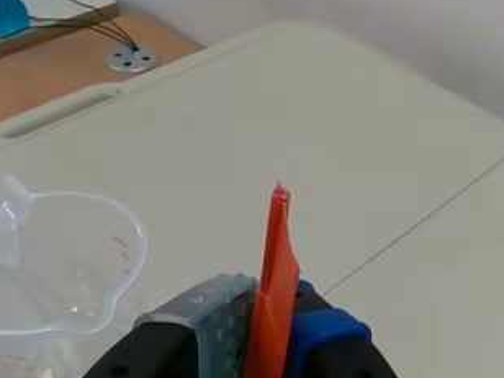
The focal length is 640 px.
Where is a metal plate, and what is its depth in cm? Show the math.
Position in the image: (125, 59)
Opposite edges: (107, 59), (157, 59)
Size in the image = 157 - 107 = 50 px
Real size ~ 7.5 cm
Distance = focal length * real size / size in the image = 640 * 7.5 / 50 = 96.0 cm
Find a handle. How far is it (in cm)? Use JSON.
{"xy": [77, 102], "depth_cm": 52.8}
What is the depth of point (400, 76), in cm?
58.6
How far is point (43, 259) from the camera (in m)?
0.342
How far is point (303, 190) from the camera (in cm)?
47.4
